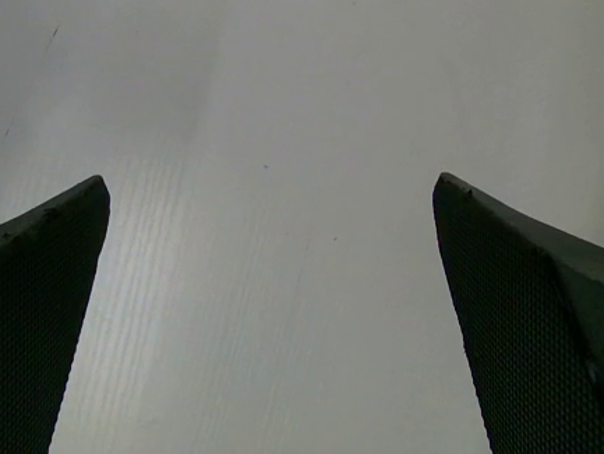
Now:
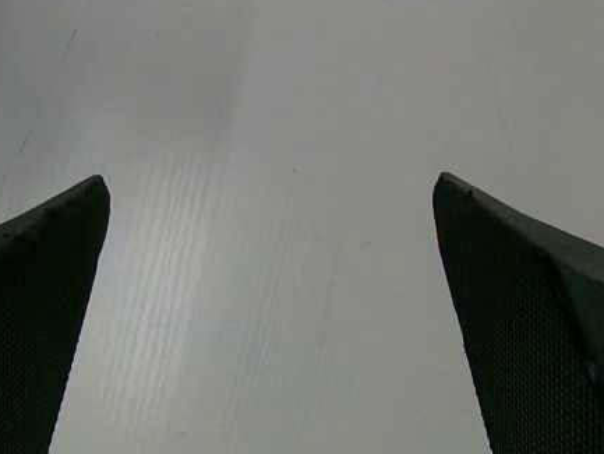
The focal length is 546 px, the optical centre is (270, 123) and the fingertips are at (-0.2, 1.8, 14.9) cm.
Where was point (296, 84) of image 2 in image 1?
[267, 84]
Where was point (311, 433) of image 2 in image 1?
[279, 423]
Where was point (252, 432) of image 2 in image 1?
[223, 421]
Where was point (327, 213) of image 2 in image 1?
[296, 209]
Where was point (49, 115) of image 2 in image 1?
[29, 110]
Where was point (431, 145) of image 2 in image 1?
[396, 147]
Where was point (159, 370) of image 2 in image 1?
[134, 359]
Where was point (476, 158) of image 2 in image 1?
[438, 159]
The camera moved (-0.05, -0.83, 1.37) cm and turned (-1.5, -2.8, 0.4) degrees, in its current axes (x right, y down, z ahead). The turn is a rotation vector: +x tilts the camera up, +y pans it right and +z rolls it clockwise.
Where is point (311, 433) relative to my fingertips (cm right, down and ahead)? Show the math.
Match in image 1: (279, 423)
Lens distortion: small
Without the rotation = (279, 423) rotated by (1.5, 2.8, -0.4) degrees = (307, 405)
Disparity in y = 405 − 433 = -28 px
Pixels from centre = 405 − 123 = 282 px
Depth = (focal length × move down − pixels from centre × move ahead) / disparity = (546 × (-0.83) − 282 × 1.37) / (-28) = (-453.18 − 386.34) / (-28) = -839.52 / (-28) = 30.0 cm
Right of the camera ≈ 2.3 cm
Down from the camera ≈ 17.2 cm
From the fingertips = (right, down, depth) − fingertips = (2.3, 17.2, 30.0) − (-0.2, 1.8, 14.9) = (2.5, 15.4, 15.1) cm
Is that point where the fingertips would close? no
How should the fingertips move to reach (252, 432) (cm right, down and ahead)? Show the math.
Match in image 1: (223, 421)
Lens distortion: small
Without the rotation = (223, 421) rotated by (1.5, 2.8, -0.4) degrees = (252, 402)
Disparity in y = 402 − 432 = -30 px
Pixels from centre = 402 − 123 = 279 px
Depth = (focal length × move down − pixels from centre × move ahead) / disparity = (546 × (-0.83) − 279 × 1.37) / (-30) = (-453.18 − 382.23) / (-30) = -835.41 / (-30) = 27.8 cm
Right of the camera = (x − centre x) × depth / focal length = (252 − 270) × 27.8 / 546 = -0.9 cm
Down from the camera = (y − centre y) × depth / focal length = (432 − 123) × 27.8 / 546 = 15.7 cm
From the fingertips = (right, down, depth) − fingertips = (-0.9, 15.7, 27.8) − (-0.2, 1.8, 14.9) = (-0.7, 13.9, 12.9) cm
Is that point where the fingertips would close? no
